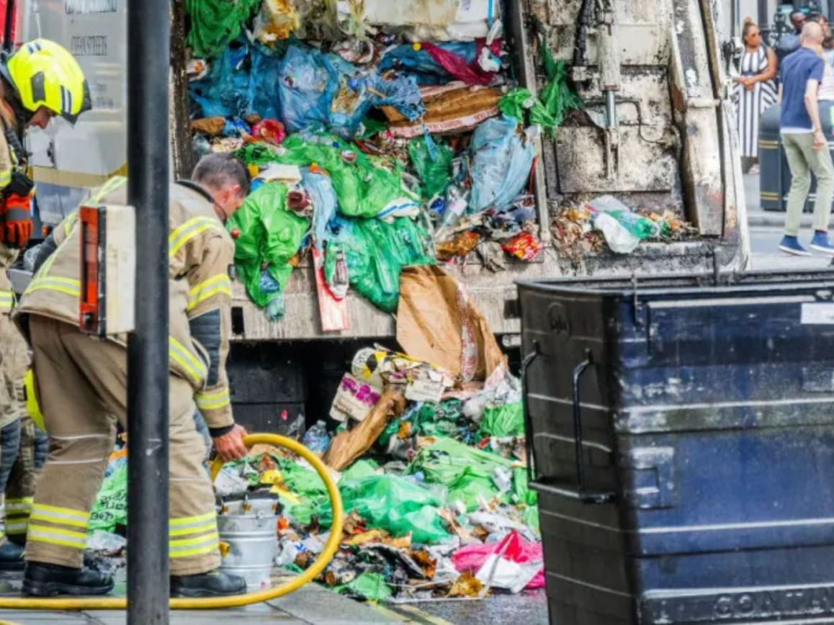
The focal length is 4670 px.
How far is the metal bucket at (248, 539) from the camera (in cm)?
1523.4
